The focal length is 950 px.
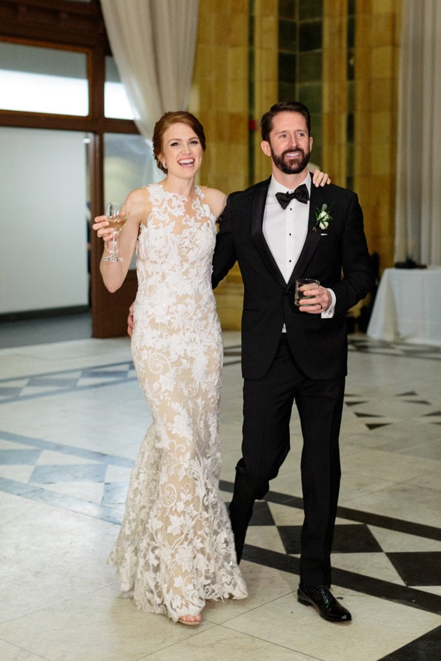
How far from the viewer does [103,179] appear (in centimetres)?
1091

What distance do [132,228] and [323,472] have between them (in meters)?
1.04

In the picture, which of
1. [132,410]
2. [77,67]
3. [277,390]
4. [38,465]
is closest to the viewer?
[277,390]

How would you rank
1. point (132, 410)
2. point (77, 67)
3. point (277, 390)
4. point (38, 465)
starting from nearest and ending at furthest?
point (277, 390) → point (38, 465) → point (132, 410) → point (77, 67)

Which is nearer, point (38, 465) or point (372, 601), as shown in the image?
point (372, 601)

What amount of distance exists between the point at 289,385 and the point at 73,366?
6005 millimetres

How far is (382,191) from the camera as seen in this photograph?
11711 millimetres

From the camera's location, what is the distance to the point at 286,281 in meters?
3.15

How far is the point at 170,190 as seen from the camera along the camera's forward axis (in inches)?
129

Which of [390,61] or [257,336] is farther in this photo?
[390,61]

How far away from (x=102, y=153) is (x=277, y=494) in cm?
693

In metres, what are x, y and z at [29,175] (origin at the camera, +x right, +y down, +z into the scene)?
(-2.80, -2.27, 13.94)

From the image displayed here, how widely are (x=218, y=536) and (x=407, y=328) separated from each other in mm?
7668

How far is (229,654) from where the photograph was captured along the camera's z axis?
114 inches

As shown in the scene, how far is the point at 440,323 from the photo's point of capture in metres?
10.3

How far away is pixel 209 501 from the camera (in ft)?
10.6

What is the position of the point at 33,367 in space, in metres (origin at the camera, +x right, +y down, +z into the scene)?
(-1.76, 0.35, 9.01)

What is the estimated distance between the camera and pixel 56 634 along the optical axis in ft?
10.0

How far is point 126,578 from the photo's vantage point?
3.34 m

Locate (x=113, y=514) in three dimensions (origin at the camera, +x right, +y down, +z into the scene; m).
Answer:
(-0.49, 0.85, 4.38)

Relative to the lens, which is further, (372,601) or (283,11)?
(283,11)

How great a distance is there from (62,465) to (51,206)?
9.45 m

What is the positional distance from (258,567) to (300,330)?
3.48 feet
